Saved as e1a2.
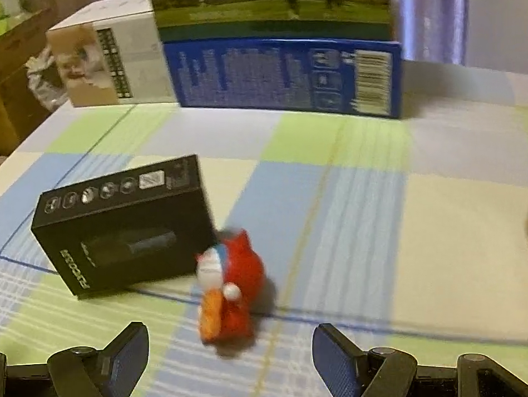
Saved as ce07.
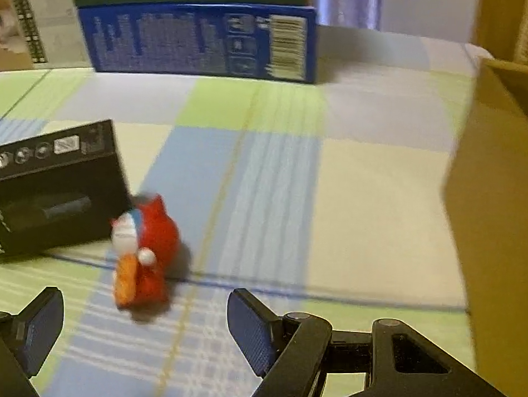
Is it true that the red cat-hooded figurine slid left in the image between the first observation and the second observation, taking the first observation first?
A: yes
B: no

A

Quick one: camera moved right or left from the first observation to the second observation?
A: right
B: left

A

